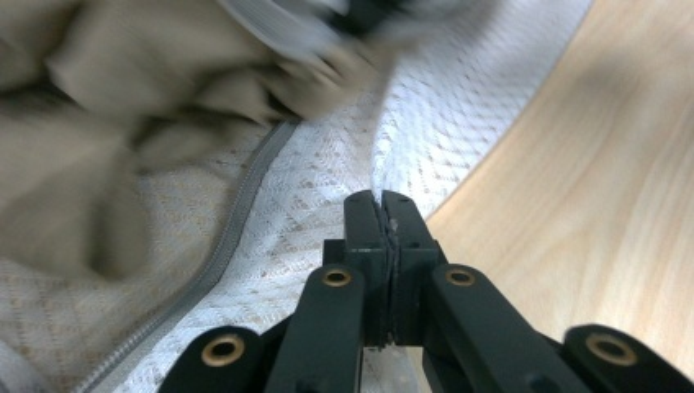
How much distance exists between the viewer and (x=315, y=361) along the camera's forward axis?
0.054 metres

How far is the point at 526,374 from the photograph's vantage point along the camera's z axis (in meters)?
0.048

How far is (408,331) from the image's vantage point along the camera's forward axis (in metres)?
0.081

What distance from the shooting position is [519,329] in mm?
56

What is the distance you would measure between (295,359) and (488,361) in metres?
0.028

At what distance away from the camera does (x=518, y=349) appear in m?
0.052

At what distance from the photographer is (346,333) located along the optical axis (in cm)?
5.9

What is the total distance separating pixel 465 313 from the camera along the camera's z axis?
2.37 inches

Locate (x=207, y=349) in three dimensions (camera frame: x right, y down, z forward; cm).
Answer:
(-2.2, 2.4, 5.6)

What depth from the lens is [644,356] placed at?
53mm

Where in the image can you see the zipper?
[238,225]

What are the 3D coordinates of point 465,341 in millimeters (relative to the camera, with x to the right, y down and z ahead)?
(19, 23, 56)
